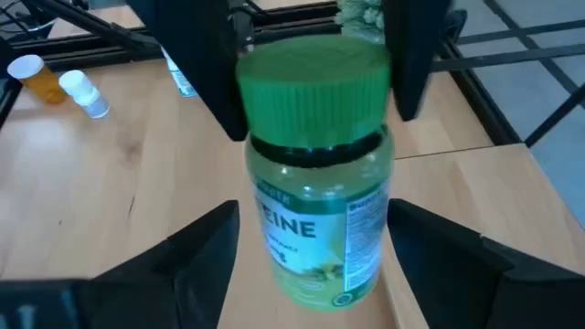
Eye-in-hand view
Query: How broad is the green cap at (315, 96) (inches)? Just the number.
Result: 1.5
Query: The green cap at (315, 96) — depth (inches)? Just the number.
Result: 2.6
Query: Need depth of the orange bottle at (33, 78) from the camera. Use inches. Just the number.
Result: 17.1
